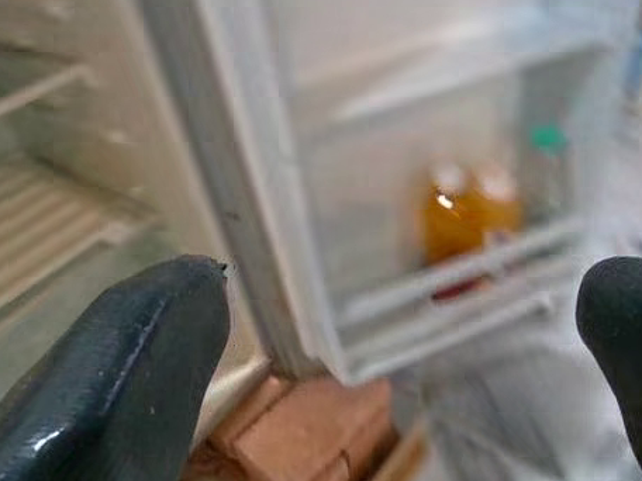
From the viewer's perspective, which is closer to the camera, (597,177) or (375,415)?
(597,177)

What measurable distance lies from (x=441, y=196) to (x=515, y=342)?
1.683 feet

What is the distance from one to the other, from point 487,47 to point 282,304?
353 millimetres

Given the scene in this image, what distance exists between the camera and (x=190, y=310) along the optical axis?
0.08 meters

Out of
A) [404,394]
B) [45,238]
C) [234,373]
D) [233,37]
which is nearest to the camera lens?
[233,37]

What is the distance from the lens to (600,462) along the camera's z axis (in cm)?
82.3

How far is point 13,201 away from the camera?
68.4 centimetres

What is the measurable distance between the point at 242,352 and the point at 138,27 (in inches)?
17.25

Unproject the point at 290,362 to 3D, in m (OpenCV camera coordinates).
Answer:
(-0.041, 0.162, 0.758)

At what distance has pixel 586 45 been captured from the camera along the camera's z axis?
528 mm

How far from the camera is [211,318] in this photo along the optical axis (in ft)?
0.31

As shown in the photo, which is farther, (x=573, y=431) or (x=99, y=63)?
(x=573, y=431)

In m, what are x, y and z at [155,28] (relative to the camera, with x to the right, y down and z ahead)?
(-0.133, -0.171, 0.476)

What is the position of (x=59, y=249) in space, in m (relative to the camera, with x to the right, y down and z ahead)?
(-0.268, 0.010, 0.608)

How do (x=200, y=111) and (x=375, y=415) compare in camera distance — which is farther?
(x=375, y=415)

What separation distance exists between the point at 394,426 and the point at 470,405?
157 mm

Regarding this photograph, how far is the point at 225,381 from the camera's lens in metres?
0.75

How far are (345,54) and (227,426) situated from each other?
0.50 meters

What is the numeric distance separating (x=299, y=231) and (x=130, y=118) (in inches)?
8.04

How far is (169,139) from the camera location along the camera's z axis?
21.80 inches

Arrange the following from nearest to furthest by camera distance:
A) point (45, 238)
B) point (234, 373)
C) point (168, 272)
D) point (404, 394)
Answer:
point (168, 272) < point (45, 238) < point (234, 373) < point (404, 394)

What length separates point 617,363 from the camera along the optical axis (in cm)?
8.7

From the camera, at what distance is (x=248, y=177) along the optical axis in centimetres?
53.7
